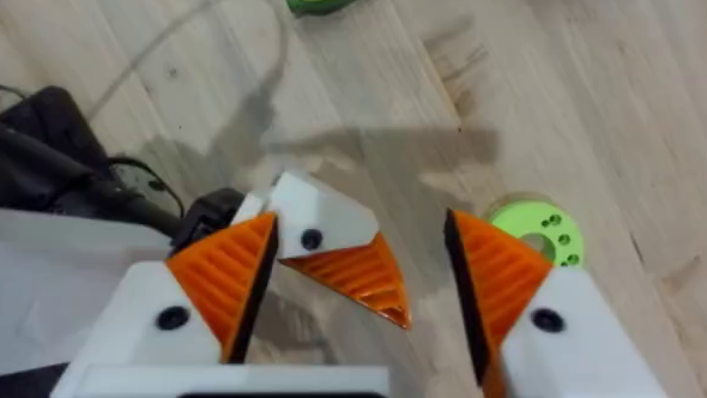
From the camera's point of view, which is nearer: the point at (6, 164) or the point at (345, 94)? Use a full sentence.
Looking at the point at (6, 164) and the point at (345, 94), the camera sits closer to the point at (6, 164).

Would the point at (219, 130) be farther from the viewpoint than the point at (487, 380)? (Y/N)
Y.

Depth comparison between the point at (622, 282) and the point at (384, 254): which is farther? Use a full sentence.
When the point at (622, 282) and the point at (384, 254) are compared by camera distance, the farther is the point at (622, 282).

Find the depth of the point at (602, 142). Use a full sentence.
In camera coordinates, the point at (602, 142) has a depth of 37.7 centimetres.

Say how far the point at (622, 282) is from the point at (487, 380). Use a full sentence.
In the real scene, the point at (622, 282) and the point at (487, 380) are separated by 35.5 centimetres, point to point.

